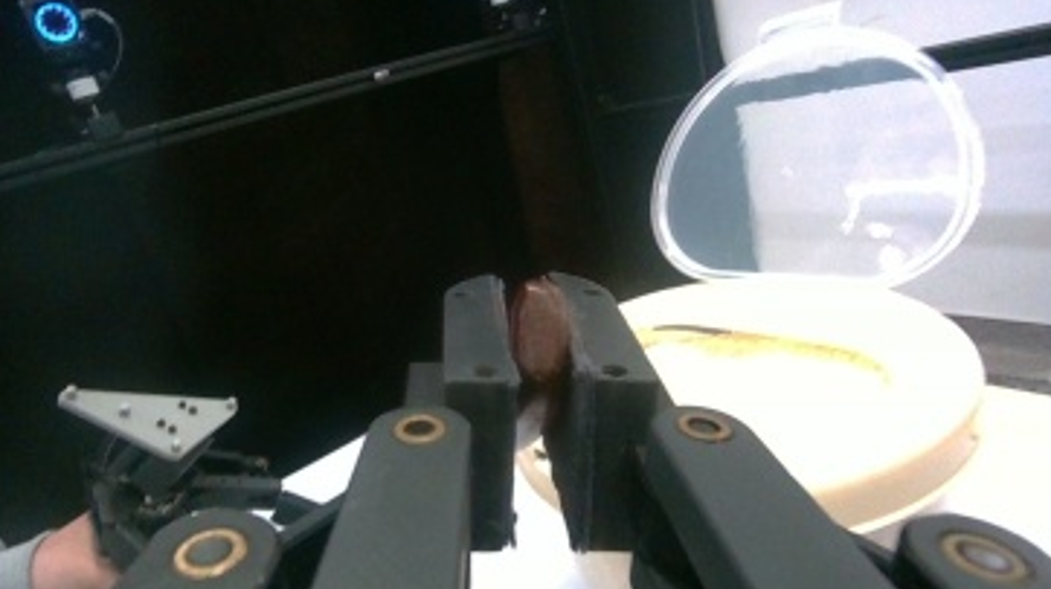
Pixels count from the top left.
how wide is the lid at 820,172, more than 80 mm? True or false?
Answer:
true
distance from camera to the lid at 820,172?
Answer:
about 314 mm
